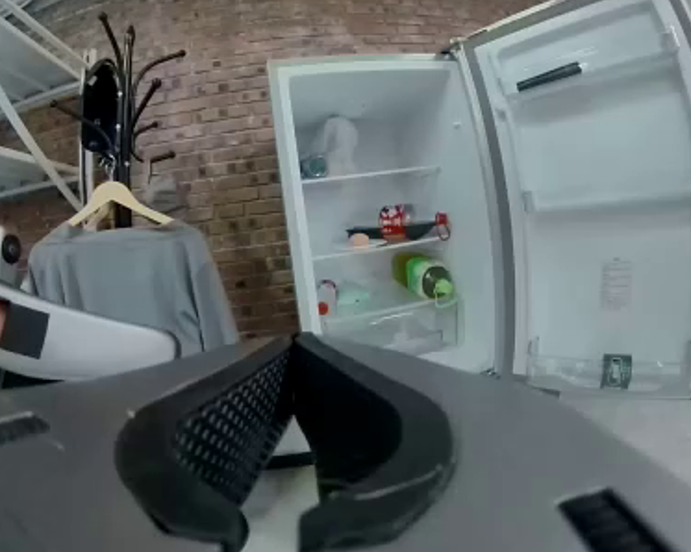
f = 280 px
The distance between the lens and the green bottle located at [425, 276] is 0.78 m.
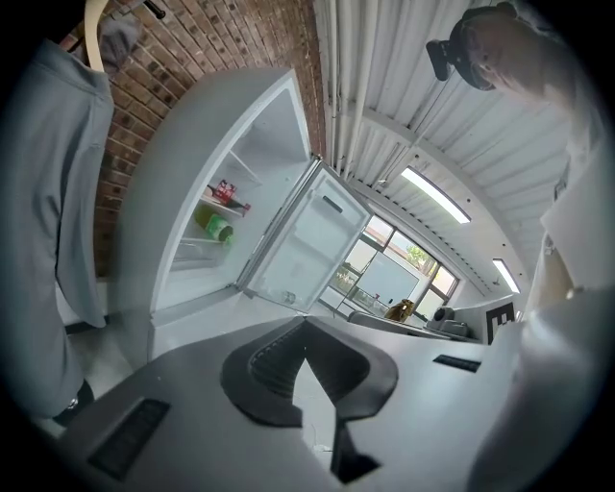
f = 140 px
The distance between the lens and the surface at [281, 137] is 0.57 m.
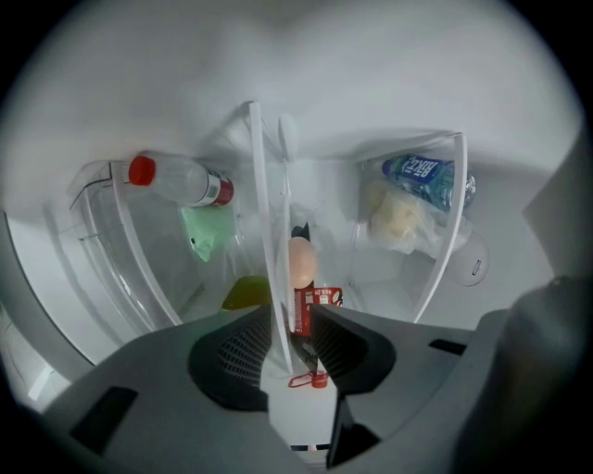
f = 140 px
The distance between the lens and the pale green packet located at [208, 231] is 0.23 m.
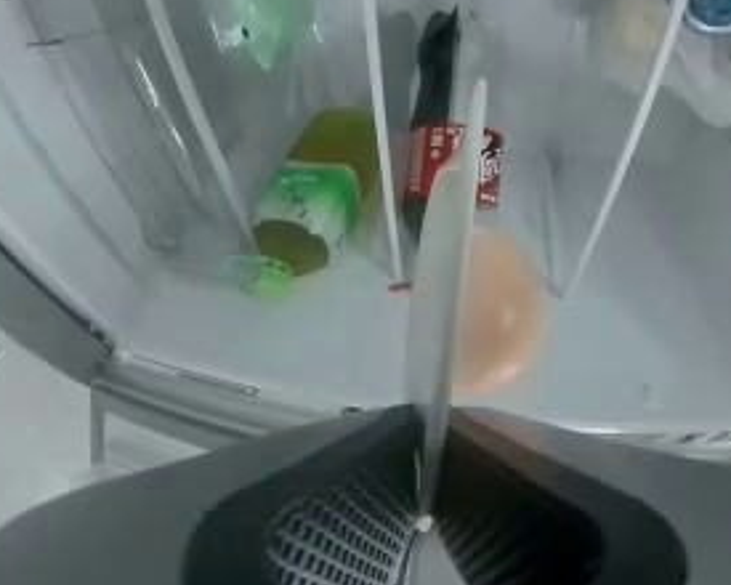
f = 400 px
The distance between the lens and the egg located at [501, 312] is 0.13 m.
